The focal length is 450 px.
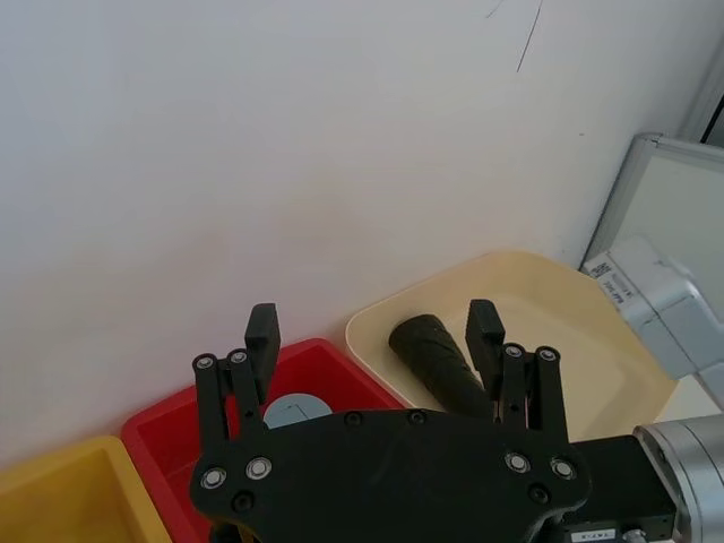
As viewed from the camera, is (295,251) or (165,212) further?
(295,251)

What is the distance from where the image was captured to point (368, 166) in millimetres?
379

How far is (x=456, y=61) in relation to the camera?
0.389 metres

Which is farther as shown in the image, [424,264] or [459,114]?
[424,264]

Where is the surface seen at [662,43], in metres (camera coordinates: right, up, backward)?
(0.447, 0.348, -0.658)

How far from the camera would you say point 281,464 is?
0.100 meters

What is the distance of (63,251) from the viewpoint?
0.250 m

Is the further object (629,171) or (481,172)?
(629,171)

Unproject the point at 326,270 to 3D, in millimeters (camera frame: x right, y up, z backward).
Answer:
(-33, 5, -402)

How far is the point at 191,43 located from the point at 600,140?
62.7cm

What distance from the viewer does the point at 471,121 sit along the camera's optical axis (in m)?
0.442

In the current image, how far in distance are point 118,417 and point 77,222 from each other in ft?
0.504

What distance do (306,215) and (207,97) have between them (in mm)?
118

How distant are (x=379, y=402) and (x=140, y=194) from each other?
0.231 meters

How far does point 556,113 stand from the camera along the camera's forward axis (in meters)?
0.543

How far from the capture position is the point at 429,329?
491 mm

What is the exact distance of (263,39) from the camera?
0.271 metres

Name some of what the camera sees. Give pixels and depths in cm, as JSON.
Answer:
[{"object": "cream tray", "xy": [588, 328], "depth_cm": 58.5}]
